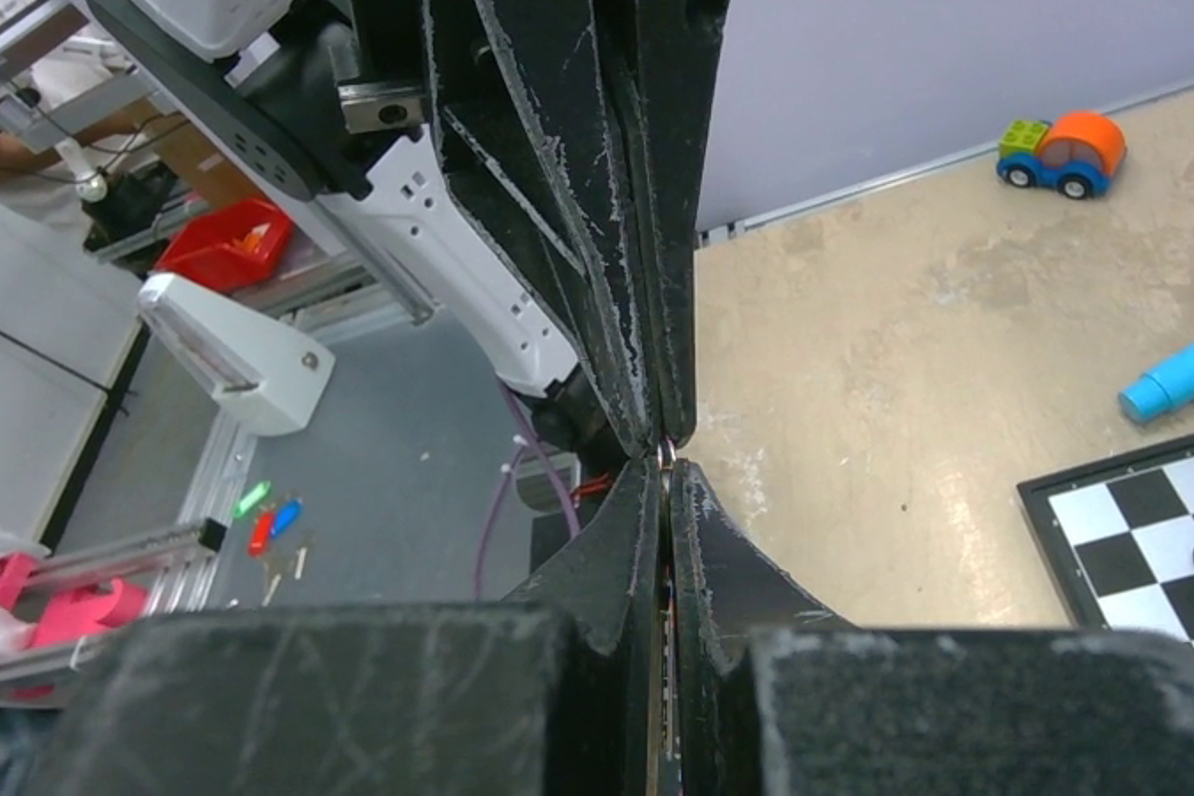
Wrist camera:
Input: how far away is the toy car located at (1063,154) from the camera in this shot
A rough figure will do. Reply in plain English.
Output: Looks like 64 centimeters.
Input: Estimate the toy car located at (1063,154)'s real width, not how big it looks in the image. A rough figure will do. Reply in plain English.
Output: 6 centimeters wide.
